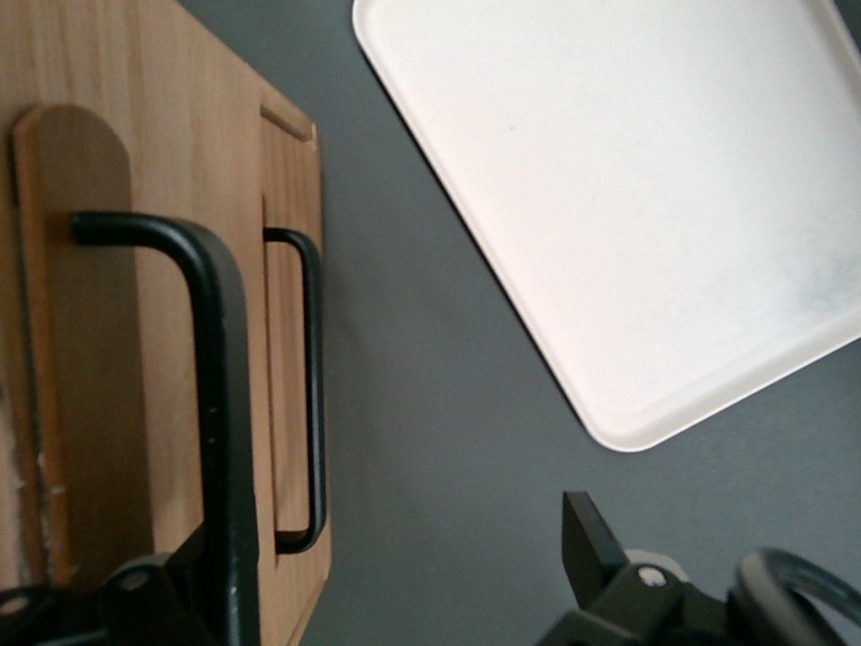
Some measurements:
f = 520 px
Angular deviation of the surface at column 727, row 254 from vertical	90°
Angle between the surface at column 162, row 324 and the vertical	2°
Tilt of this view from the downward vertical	10°
